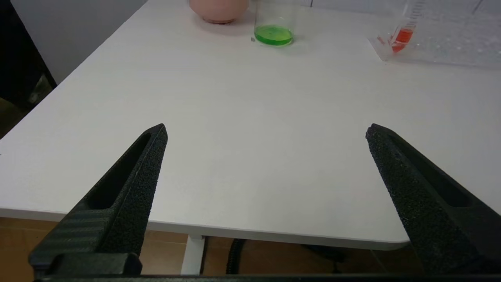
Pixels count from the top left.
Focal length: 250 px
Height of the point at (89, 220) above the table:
6 inches
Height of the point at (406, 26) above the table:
2 inches
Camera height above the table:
9 inches
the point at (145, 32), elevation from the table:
0 inches
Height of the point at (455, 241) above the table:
6 inches
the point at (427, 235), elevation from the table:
6 inches
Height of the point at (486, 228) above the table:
6 inches
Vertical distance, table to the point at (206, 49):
0 inches
